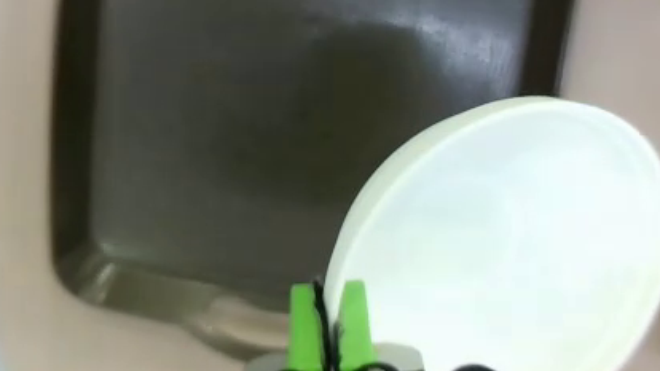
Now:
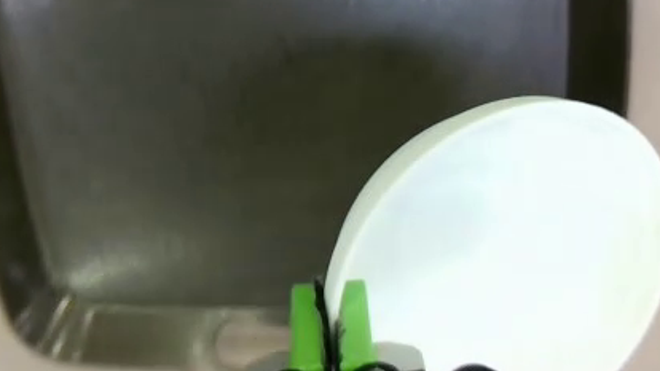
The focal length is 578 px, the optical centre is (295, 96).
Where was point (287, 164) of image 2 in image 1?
[286, 185]
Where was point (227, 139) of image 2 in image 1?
[247, 159]
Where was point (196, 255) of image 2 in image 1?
[206, 239]
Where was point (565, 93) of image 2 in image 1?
hidden
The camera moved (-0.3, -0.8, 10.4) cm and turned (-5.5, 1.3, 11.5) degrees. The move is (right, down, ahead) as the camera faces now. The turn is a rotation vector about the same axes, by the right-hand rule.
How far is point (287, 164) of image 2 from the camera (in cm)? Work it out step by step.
Match in image 1: (286, 185)
Lens distortion: small
With the camera's turn undone = (286, 185) rotated by (5.5, -1.3, -11.5) degrees = (285, 131)
Disparity in y = 131 − 164 = -33 px
Pixels from centre = 131 − 96 = 35 px
Depth = (focal length × move down − pixels from centre × move ahead) / disparity = (578 × (-0.8) − 35 × 10.4) / (-33) = (-462.4 − 364) / (-33) = -826.4 / (-33) = 25.0 cm
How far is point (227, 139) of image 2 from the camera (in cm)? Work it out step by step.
Match in image 1: (247, 159)
Lens distortion: small
With the camera's turn undone = (247, 159) rotated by (5.5, -1.3, -11.5) degrees = (242, 113)
Disparity in y = 113 − 139 = -26 px
Pixels from centre = 113 − 96 = 17 px
Depth = (focal length × move down − pixels from centre × move ahead) / disparity = (578 × (-0.8) − 17 × 10.4) / (-26) = (-462.4 − 176.8) / (-26) = -639.2 / (-26) = 24.6 cm
